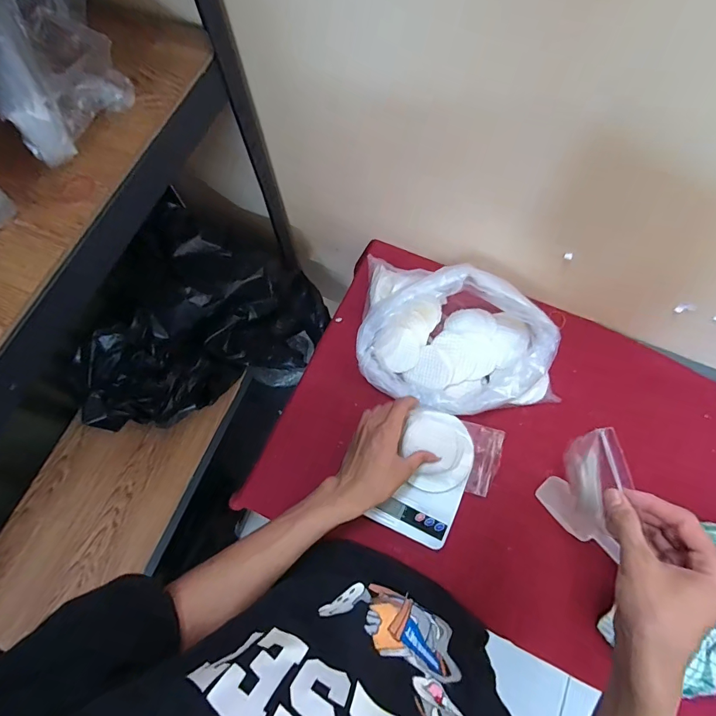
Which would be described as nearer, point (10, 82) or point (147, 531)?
point (10, 82)

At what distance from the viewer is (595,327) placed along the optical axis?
67.5cm

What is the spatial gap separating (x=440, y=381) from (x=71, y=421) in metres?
0.766

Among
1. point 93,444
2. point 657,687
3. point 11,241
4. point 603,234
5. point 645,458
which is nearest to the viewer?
point 657,687

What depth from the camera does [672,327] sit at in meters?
0.660

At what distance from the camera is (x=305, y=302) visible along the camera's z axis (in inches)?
33.98

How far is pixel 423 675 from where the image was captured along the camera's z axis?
0.317m

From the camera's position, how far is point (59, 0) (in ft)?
1.335

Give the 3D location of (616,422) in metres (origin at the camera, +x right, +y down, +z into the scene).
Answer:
(0.446, 0.111, 0.676)

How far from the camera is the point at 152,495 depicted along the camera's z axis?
78.6 centimetres

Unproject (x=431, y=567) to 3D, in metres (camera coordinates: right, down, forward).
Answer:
(0.101, 0.288, 0.540)

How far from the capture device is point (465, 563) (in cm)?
54.3

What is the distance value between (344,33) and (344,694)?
2.595 ft

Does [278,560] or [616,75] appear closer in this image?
[278,560]

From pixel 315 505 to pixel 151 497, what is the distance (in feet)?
1.668

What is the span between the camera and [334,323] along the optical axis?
0.666m

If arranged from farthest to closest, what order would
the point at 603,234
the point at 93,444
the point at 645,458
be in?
1. the point at 93,444
2. the point at 603,234
3. the point at 645,458

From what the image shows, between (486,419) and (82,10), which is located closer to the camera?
(82,10)

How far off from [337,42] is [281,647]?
758mm

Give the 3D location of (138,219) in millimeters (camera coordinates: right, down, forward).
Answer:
(-244, -154, 435)

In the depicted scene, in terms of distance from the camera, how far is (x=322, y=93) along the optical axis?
62.6 cm

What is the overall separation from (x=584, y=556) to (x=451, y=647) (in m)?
0.253

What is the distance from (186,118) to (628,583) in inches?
24.94
